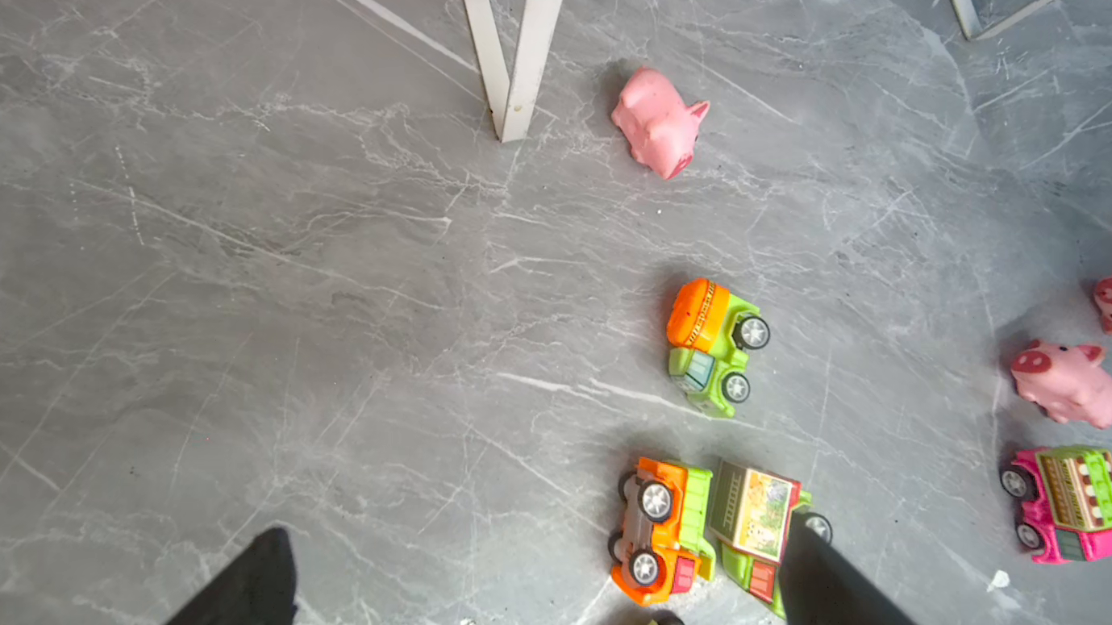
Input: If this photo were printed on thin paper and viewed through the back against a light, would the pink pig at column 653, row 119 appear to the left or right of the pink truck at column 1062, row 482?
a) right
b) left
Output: a
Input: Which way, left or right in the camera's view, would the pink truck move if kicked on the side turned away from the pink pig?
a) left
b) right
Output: a
